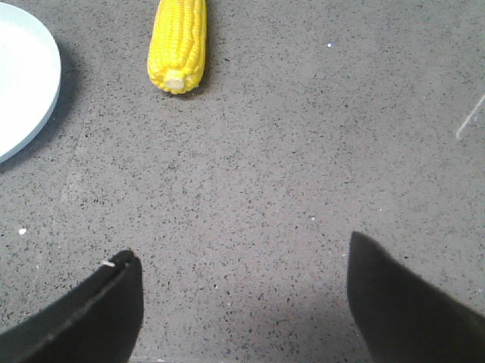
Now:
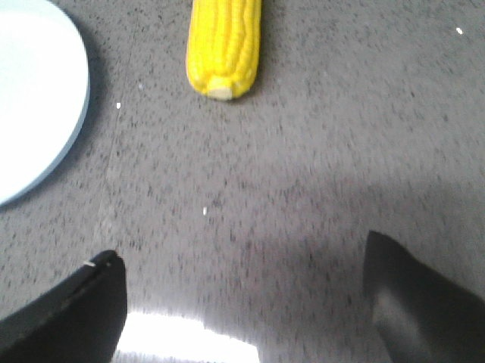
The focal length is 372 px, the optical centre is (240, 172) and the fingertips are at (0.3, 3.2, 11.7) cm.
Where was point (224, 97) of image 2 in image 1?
[178, 87]
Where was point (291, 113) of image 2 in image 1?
[231, 105]
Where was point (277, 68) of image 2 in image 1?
[220, 75]
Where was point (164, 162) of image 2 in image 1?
[127, 140]
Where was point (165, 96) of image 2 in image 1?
[129, 95]
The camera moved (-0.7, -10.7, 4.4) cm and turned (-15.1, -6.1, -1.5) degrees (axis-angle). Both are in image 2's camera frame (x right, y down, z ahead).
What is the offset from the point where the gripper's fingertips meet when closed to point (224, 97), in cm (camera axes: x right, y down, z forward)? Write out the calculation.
Same point in image 1: (178, 87)
Lens distortion: small
Without the rotation = (178, 87) rotated by (15.1, 6.1, 1.5) degrees = (218, -25)
Shift in y = -25 - 97 = -122 px
Pixels from centre = -25 - 172 = -197 px
Depth = (focal length * move down - pixels from centre * move ahead) / shift = (372 * (-10.7) - (-197) * 4.4) / (-122) = (-3980.4 - (-866.8)) / (-122) = -3113.6 / (-122) = 25.5 cm
Right of the camera = (x - centre x) * depth / focal length = (224 - 240) * 25.5 / 372 = -1.1 cm
Down from the camera = (y - centre y) * depth / focal length = (97 - 172) * 25.5 / 372 = -5.1 cm
From the fingertips = (right, down, depth) - fingertips = (-1.1, -5.1, 25.5) - (0.3, 3.2, 11.7) = (-1.4, -8.3, 13.8) cm
Between the fingers? no
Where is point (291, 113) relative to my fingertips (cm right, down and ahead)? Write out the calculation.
Same point in image 1: (231, 105)
Lens distortion: small
Without the rotation = (231, 105) rotated by (15.1, 6.1, 1.5) degrees = (275, -4)
Shift in y = -4 - 113 = -117 px
Pixels from centre = -4 - 172 = -176 px
Depth = (focal length * move down - pixels from centre * move ahead) / shift = (372 * (-10.7) - (-176) * 4.4) / (-117) = (-3980.4 - (-774.4)) / (-117) = -3206 / (-117) = 27.4 cm
Right of the camera = (x - centre x) * depth / focal length = (291 - 240) * 27.4 / 372 = 3.8 cm
Down from the camera = (y - centre y) * depth / focal length = (113 - 172) * 27.4 / 372 = -4.3 cm
From the fingertips = (right, down, depth) - fingertips = (3.8, -4.3, 27.4) - (0.3, 3.2, 11.7) = (3.5, -7.5, 15.7) cm
Between the fingers? no
